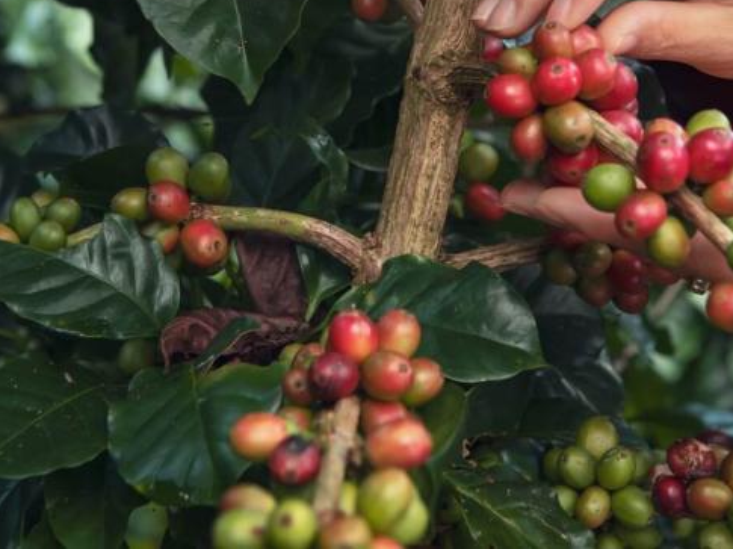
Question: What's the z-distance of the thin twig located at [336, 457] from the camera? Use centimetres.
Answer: 45.3

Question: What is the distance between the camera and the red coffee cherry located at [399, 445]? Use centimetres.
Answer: 45.3

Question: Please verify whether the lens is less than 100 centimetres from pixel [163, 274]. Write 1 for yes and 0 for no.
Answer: 1

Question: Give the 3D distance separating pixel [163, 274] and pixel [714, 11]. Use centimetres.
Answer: 18.9

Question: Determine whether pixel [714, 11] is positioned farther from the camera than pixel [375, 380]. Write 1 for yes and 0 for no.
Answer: 1

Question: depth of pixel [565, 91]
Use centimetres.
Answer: 52.6

